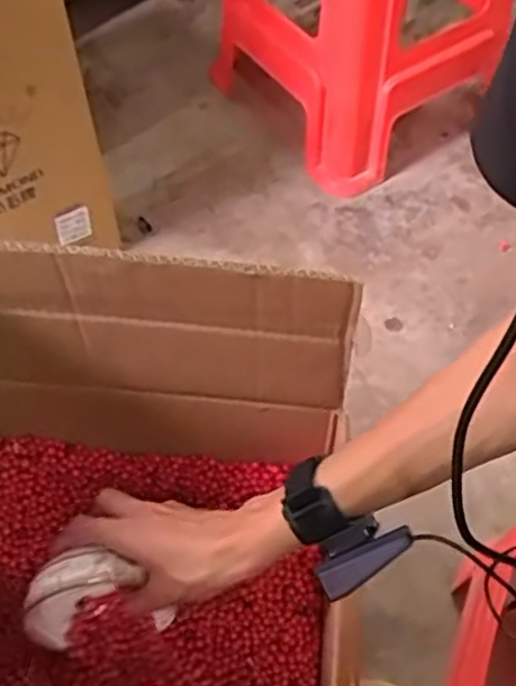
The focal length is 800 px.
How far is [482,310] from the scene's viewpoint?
1.248 meters

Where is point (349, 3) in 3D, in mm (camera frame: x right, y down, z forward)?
(134, -459, 1230)

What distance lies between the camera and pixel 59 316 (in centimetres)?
57.9

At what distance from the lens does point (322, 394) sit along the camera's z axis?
617 millimetres

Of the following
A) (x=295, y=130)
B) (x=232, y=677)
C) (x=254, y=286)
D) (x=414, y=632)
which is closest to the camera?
(x=254, y=286)

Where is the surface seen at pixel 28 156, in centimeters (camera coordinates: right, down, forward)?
(-29.0, -22.6, 112.4)

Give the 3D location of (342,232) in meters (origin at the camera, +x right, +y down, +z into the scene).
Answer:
(0.142, -0.169, 1.358)

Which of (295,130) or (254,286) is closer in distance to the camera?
(254,286)

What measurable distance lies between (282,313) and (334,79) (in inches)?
34.57

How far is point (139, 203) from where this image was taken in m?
1.399

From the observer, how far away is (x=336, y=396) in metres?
0.618

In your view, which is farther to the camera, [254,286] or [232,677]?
[232,677]

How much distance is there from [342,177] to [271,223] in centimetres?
16.2

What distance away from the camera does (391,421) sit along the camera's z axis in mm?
479

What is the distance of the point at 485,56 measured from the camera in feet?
4.624

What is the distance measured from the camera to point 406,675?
88.0 cm

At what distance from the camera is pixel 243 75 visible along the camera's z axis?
156.4 cm

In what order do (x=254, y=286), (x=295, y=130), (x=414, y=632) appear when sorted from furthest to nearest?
(x=295, y=130), (x=414, y=632), (x=254, y=286)

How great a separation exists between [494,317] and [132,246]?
22.87 inches

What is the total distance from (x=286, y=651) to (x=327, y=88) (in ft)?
3.192

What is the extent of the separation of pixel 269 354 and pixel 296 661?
247 millimetres

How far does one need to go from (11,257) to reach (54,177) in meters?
0.678

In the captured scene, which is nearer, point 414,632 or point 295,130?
point 414,632
